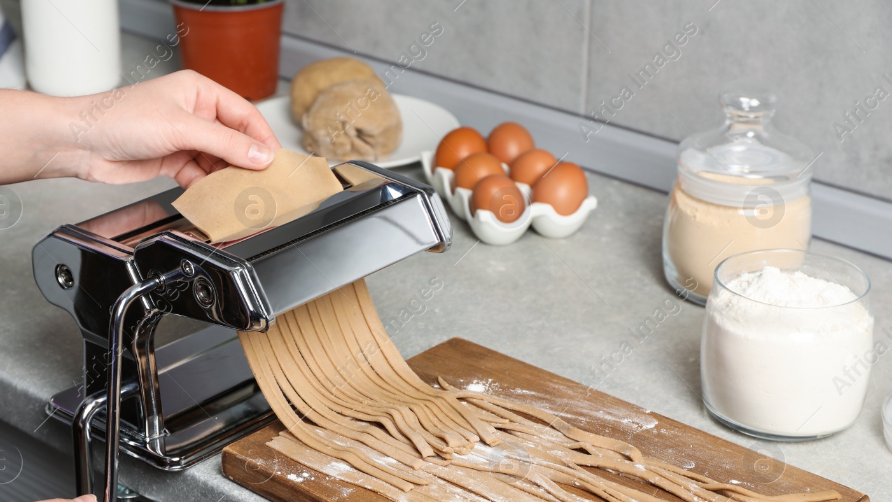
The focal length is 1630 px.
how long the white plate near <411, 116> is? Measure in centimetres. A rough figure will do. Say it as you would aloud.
Seventeen centimetres
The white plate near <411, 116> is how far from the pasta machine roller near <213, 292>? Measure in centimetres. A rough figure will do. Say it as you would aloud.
Fifty-eight centimetres
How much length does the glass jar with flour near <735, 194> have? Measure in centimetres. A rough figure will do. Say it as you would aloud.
Fifteen centimetres
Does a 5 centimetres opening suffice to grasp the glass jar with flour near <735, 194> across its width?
No
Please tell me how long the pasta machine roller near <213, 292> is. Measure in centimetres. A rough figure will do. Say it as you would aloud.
Twenty-six centimetres
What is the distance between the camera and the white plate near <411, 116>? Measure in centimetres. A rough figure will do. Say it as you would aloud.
One hundred forty-six centimetres
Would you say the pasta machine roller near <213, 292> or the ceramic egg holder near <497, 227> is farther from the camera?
The ceramic egg holder
